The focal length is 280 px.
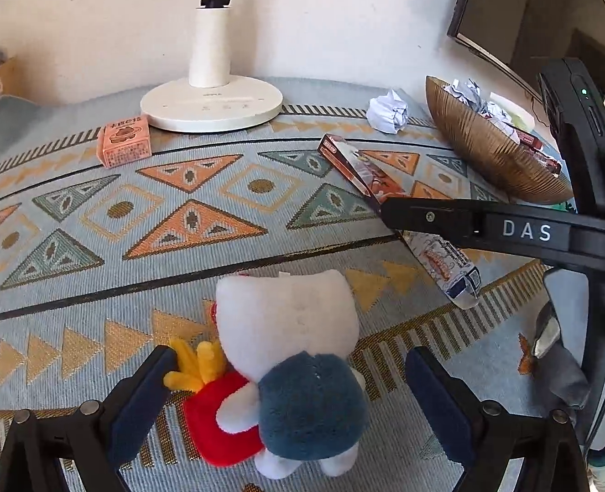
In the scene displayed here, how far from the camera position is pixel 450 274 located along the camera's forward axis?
0.534ft

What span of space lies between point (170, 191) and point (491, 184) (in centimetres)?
36.0

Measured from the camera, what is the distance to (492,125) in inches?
8.69

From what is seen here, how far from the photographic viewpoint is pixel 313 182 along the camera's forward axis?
21.0 cm

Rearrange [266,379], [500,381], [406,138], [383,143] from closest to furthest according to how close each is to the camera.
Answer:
[266,379]
[500,381]
[383,143]
[406,138]

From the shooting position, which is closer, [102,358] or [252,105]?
[102,358]

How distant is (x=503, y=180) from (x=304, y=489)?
1.140ft

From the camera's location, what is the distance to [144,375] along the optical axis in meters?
0.07

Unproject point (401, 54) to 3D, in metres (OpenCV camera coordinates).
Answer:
(0.176, -0.339, 0.387)

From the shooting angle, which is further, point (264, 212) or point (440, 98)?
point (440, 98)

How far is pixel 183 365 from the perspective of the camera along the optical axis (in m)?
0.09

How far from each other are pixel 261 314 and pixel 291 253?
74 millimetres

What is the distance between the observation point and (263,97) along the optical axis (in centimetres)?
27.1

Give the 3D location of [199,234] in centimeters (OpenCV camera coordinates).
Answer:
(-6.0, -0.7, 15.7)

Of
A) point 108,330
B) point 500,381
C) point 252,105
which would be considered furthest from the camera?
point 252,105

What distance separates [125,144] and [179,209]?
8.1 centimetres

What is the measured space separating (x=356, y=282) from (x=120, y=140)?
204 mm

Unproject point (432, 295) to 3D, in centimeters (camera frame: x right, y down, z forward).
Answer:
(8.2, 3.0, 16.1)

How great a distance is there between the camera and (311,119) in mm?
289

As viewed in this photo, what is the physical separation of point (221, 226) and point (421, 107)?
17.35 inches

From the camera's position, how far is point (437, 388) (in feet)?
0.25

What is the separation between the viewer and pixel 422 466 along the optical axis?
93mm

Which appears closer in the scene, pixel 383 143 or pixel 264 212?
pixel 264 212
